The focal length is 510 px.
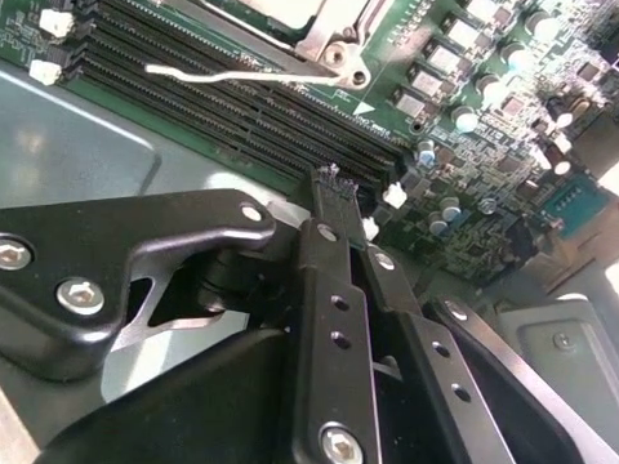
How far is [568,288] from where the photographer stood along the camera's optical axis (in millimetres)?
217

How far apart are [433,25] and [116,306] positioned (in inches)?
6.24

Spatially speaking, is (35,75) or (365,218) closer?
(35,75)

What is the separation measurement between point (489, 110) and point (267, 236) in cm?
13.2

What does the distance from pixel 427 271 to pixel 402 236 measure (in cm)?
2.3

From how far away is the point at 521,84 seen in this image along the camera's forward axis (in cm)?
19.7

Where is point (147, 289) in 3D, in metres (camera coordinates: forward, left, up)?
(0.095, 0.031, -0.011)

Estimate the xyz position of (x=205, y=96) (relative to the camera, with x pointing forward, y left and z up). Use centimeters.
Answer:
(20.2, 4.2, 5.5)

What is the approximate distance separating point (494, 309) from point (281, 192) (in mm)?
104

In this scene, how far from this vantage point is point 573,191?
0.723 feet

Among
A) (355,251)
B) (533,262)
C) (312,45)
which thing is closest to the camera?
(355,251)

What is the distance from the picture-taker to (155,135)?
0.709 feet

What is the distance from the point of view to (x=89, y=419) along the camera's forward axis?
0.196 feet

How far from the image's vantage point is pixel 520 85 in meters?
0.197

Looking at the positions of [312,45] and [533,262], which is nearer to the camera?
[312,45]

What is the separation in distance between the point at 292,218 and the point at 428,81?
93 mm

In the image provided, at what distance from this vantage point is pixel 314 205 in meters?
0.139

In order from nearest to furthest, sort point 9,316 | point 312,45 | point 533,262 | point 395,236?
1. point 9,316
2. point 312,45
3. point 533,262
4. point 395,236

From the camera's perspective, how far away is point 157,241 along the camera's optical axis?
8.9 centimetres

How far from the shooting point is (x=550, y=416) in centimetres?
9.5

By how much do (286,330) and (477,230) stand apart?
6.82 inches

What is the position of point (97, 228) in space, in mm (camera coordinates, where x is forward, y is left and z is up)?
(84, 36, 1)

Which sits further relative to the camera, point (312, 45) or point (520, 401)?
point (312, 45)
